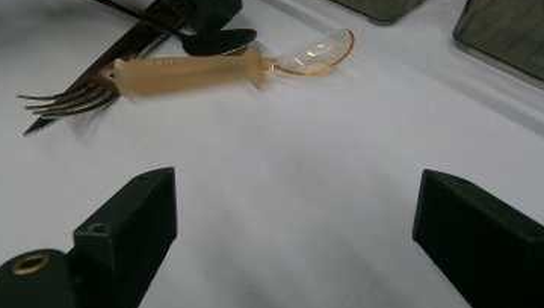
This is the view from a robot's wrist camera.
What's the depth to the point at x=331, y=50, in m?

Measured from the camera, the point at x=331, y=50 is 0.197 meters away.

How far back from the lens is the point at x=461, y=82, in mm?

Along the camera's viewing axis, the point at x=461, y=82 is 176 millimeters out.

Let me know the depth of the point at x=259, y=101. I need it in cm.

Along the camera's viewing axis, the point at x=259, y=101 is 17.5 centimeters out.

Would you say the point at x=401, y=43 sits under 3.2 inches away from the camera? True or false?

False.

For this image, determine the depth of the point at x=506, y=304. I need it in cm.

Looking through the camera, the point at x=506, y=304 is about 6.4 centimeters away.

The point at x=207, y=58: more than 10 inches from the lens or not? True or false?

False.

